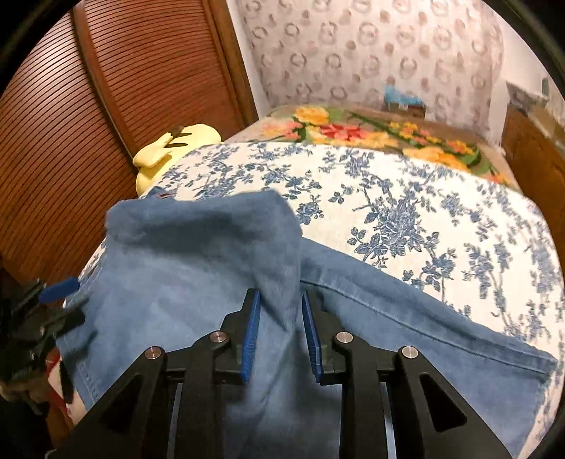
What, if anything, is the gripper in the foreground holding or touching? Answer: Its fingertips are at a blue blanket, but it isn't clear whether they are gripping it.
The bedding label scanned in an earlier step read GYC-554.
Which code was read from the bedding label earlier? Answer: GYC-554
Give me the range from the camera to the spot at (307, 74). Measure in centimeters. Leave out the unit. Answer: 152.3
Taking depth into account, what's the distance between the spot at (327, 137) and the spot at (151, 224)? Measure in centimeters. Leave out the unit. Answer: 93.7
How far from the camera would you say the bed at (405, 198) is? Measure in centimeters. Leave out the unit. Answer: 22.8
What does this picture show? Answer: A robot gripper reaches over a bed with rumpled bedding and a floral sheet, beside slatted brown wooden panels.
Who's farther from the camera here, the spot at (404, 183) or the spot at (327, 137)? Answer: spot at (327, 137)
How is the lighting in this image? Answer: Bright enough to see clearly
